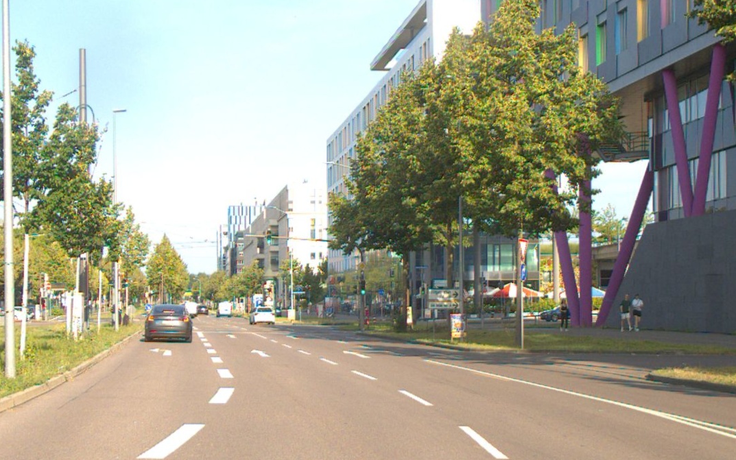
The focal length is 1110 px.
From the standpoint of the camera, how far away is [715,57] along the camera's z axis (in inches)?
1913

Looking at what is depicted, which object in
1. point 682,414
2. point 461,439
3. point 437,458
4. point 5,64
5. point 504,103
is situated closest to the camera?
point 437,458

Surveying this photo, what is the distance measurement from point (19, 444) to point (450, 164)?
3104cm

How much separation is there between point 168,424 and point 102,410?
1.88m

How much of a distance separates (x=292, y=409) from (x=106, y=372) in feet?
27.5

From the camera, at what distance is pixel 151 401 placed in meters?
15.4

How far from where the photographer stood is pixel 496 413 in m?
14.9

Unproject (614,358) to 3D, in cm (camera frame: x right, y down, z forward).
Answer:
(655, 328, 2980)

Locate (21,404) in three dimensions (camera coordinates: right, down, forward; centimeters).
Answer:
(-469, 225, 1468)

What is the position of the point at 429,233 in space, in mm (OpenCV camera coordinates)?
(3250, 203, 58850)

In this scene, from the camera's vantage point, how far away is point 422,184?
47.9m

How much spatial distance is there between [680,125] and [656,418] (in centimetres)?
4006

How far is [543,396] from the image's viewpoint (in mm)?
17815

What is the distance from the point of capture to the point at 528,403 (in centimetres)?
1656

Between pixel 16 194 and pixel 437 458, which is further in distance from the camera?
pixel 16 194

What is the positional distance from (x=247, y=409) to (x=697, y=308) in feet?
126

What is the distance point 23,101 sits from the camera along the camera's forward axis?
23.7 metres

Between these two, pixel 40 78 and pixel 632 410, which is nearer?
pixel 632 410

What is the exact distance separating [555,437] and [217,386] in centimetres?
784

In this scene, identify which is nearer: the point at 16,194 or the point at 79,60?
the point at 16,194

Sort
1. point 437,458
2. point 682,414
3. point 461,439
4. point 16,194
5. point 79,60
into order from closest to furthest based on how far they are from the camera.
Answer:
point 437,458, point 461,439, point 682,414, point 16,194, point 79,60

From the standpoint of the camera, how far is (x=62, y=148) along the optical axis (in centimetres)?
2331

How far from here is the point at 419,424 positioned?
524 inches
